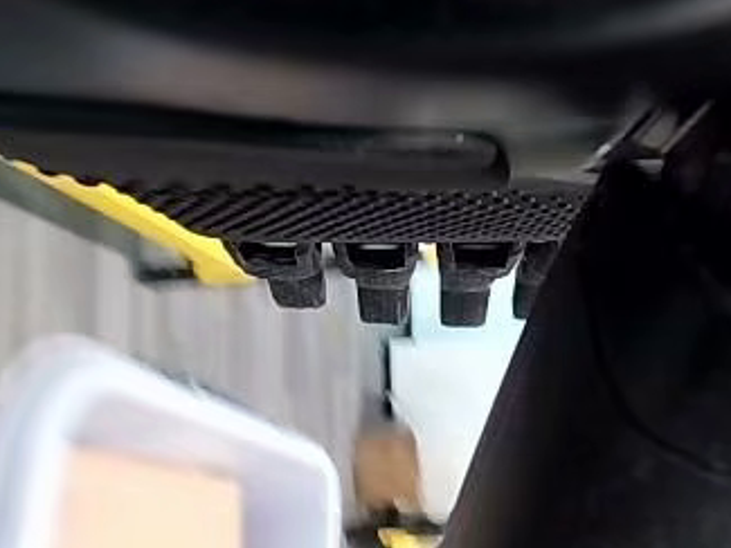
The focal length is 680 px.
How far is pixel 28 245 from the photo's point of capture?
37.44 inches

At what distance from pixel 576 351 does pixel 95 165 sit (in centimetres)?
5.1

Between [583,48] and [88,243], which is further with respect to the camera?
[88,243]

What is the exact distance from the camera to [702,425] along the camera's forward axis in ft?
0.194

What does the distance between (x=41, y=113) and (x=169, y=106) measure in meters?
0.012

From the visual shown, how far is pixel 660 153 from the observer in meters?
0.061

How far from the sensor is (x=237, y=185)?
2.96 inches

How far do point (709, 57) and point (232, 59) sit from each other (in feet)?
0.125

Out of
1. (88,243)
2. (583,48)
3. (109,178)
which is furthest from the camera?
(88,243)

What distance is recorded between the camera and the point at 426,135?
6.4cm

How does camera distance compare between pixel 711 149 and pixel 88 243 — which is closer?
pixel 711 149

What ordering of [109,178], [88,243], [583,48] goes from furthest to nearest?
[88,243]
[109,178]
[583,48]

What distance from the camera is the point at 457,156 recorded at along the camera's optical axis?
6.5cm

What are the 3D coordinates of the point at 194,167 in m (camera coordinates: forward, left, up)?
(0.070, 0.016, 0.010)

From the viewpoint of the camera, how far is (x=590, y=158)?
6.4cm

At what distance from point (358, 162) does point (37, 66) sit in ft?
0.091

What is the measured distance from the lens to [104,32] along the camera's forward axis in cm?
6.0

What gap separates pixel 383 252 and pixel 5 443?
256 millimetres

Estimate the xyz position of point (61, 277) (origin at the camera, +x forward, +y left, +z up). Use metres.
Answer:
(0.998, 0.415, -0.010)

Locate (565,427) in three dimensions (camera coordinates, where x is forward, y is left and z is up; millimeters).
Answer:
(68, -21, -16)

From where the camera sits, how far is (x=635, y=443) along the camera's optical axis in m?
0.063

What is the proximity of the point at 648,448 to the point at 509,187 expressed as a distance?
0.030 metres
